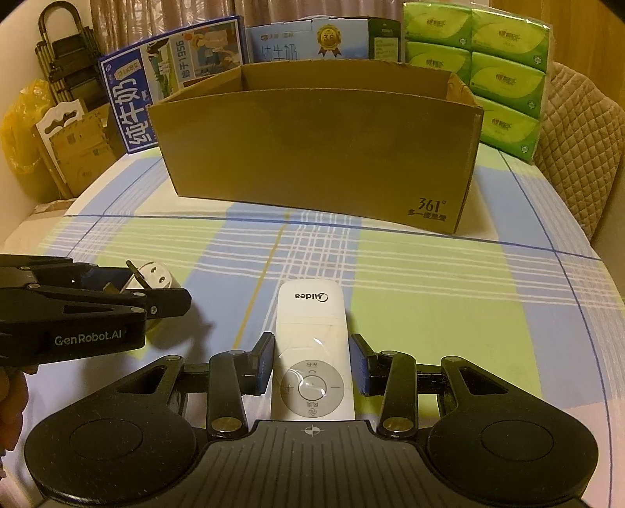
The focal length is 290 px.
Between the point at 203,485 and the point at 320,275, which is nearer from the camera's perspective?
the point at 203,485

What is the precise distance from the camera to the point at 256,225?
287mm

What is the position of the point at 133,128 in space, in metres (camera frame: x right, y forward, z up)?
(-0.350, 0.443, 0.276)

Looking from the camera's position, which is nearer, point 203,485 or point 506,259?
point 203,485

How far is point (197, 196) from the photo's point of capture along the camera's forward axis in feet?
1.080

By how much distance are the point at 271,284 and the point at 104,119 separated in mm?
1092

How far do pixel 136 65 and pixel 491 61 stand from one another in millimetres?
596

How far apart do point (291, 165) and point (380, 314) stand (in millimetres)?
156

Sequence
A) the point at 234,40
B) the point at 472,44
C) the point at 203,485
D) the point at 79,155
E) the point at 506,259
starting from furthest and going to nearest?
the point at 79,155 > the point at 234,40 > the point at 472,44 > the point at 506,259 > the point at 203,485

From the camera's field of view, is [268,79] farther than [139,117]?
No

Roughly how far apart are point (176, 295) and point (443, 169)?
0.221 metres

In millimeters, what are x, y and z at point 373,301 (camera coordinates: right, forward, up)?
(46, 214, -23)

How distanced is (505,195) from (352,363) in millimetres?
317

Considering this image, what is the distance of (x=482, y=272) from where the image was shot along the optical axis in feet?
0.735

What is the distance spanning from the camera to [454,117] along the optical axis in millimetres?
178

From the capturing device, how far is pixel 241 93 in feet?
0.699

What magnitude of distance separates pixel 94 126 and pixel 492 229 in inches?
49.42

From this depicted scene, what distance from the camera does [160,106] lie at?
9.56 inches

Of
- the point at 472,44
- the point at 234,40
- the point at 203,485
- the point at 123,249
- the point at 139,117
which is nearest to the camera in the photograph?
the point at 203,485

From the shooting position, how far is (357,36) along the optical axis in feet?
1.066

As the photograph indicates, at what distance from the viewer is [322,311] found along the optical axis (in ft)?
0.489

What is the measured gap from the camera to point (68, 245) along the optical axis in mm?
298

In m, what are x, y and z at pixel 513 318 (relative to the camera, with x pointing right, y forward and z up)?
(0.157, 0.188, -0.038)
